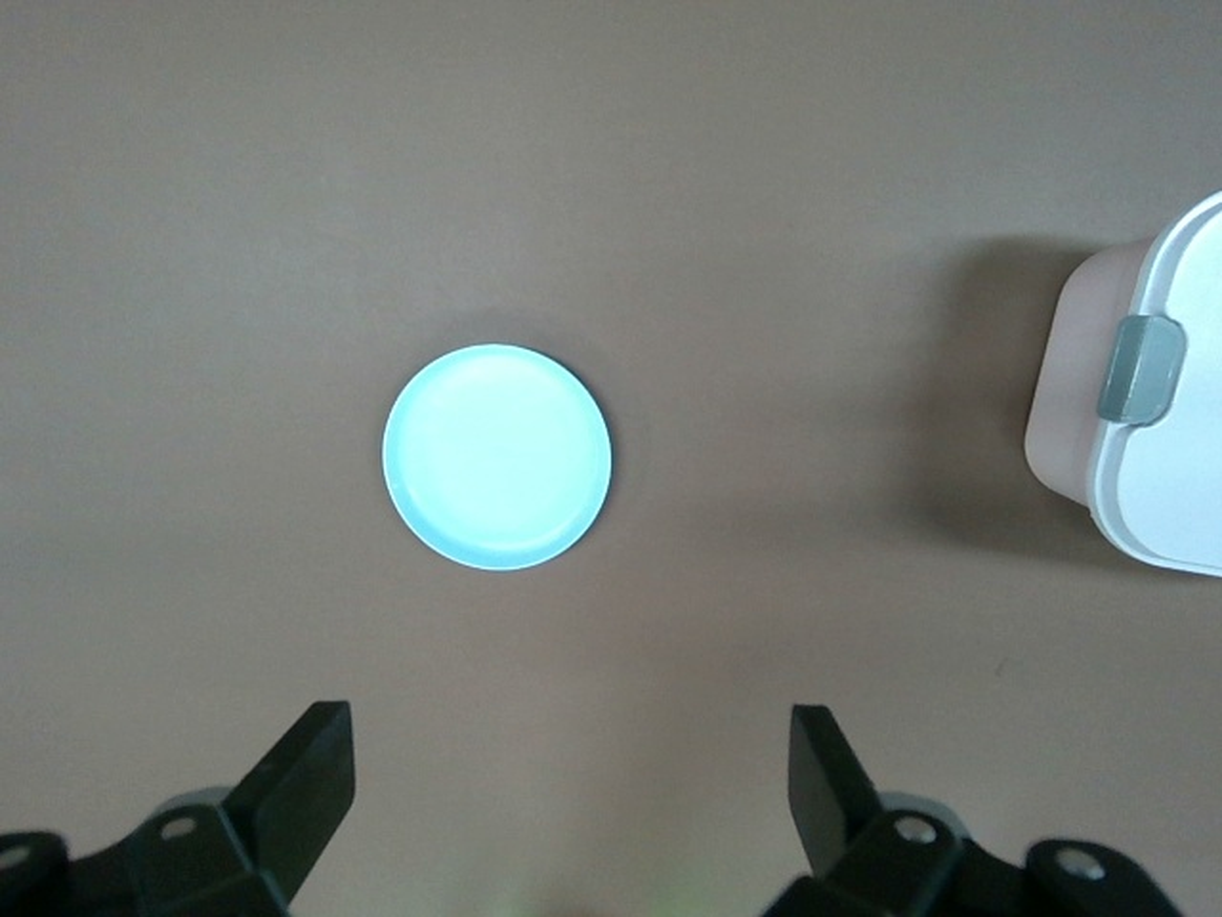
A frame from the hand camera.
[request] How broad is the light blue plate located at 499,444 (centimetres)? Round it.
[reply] 19 centimetres.
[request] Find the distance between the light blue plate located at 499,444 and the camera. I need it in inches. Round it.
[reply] 24 inches.
